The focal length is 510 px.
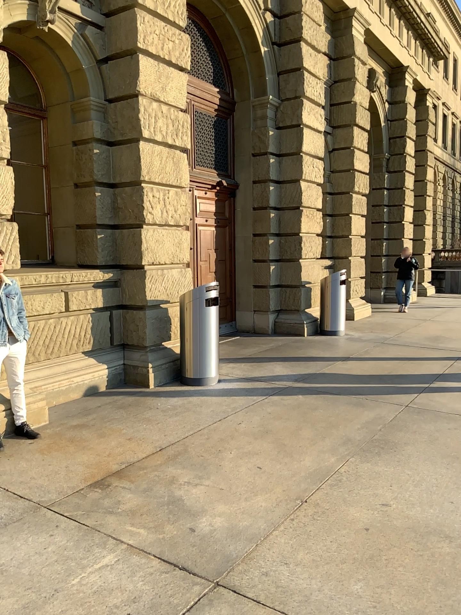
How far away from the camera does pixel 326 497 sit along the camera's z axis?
134 inches

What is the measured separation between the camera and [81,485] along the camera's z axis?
359cm

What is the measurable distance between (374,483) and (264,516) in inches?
35.5

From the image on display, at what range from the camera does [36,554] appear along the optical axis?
2814mm

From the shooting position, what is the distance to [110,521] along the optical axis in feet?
10.3

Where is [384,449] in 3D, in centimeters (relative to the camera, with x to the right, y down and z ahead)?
(125, 120, 412)

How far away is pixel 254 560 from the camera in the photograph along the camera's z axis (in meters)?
2.75

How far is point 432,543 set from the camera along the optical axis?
2910mm

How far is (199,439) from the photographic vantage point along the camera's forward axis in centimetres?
448

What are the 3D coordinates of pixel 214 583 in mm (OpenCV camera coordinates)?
(-79, 1418, 2555)

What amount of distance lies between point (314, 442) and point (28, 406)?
2652 millimetres

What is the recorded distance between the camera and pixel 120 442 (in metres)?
4.44

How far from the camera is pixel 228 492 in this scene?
11.5 feet

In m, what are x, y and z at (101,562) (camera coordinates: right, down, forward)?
(-0.69, 1.40, 2.73)

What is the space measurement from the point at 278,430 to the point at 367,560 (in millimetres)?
1911
